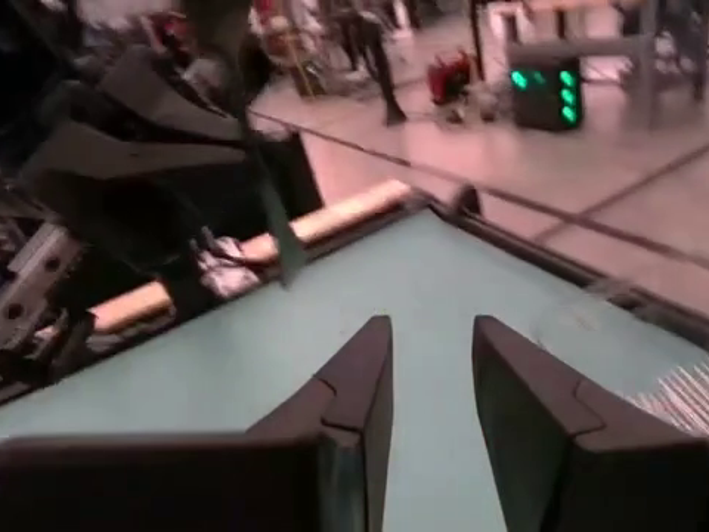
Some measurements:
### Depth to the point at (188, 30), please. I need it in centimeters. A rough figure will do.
It's roughly 22 centimeters from the lens.

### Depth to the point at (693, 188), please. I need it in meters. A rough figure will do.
About 2.23 meters from the camera.

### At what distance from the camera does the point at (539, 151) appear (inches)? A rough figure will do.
Roughly 124 inches from the viewpoint.

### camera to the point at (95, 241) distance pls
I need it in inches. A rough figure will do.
Roughly 7 inches.

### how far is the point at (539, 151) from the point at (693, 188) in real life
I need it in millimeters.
1085 millimeters

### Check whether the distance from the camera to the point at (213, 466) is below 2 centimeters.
no

